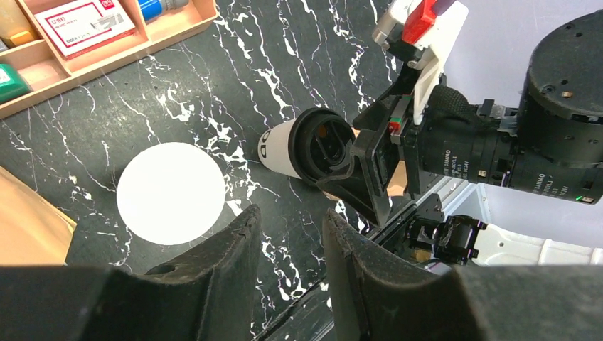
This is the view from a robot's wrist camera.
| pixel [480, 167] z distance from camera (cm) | 21.3 |
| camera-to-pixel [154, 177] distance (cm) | 25.3 |
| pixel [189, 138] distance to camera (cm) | 37.4 |
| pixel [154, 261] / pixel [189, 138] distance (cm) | 15.1 |
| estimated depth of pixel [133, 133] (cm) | 34.0 |
